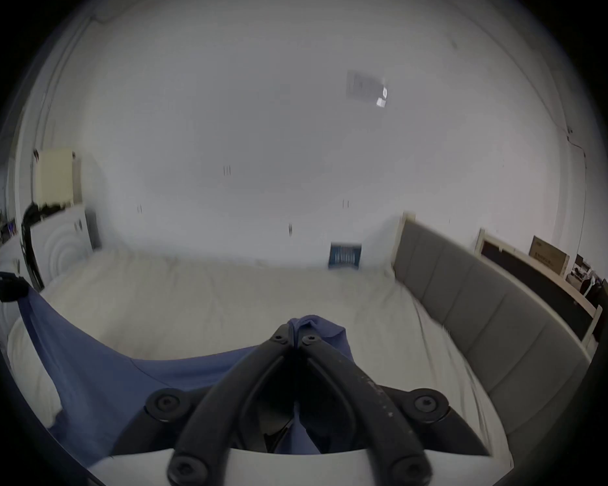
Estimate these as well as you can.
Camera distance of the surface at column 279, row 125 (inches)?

30.8 inches

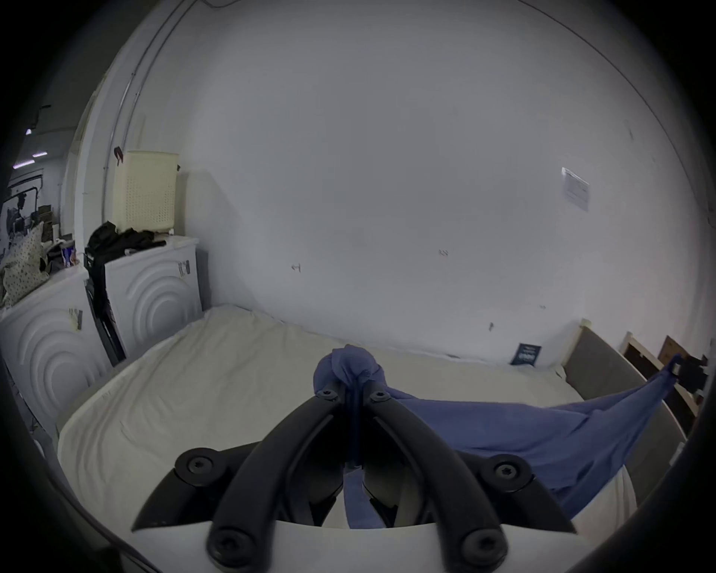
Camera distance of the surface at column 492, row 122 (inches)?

24.3 inches

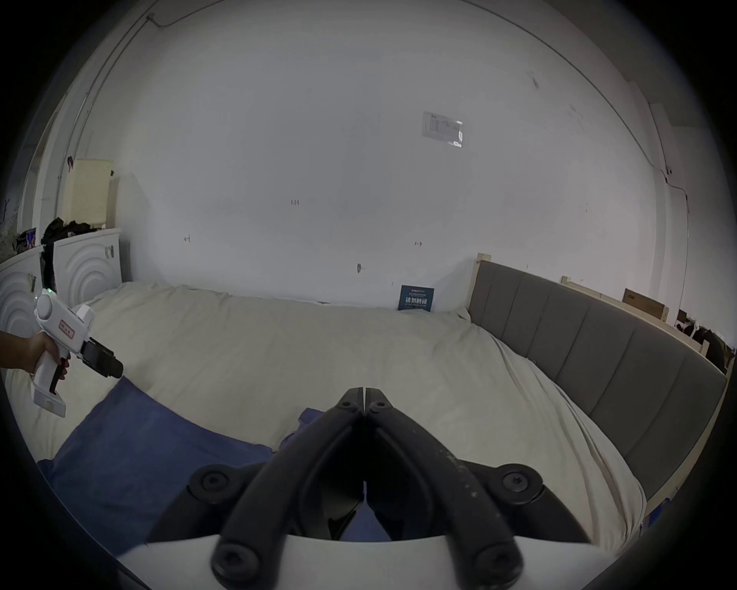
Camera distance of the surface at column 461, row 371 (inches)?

21.9 inches

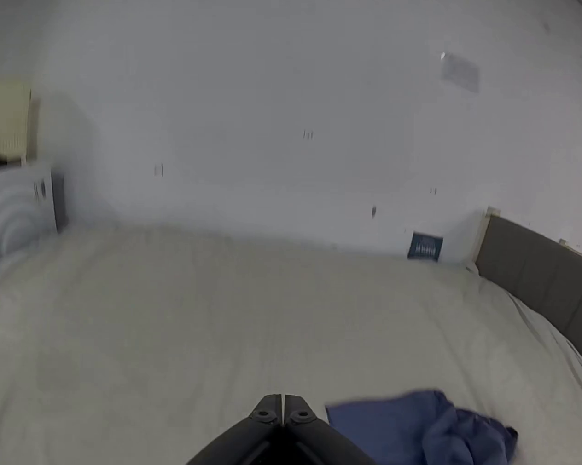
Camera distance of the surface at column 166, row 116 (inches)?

40.5 inches

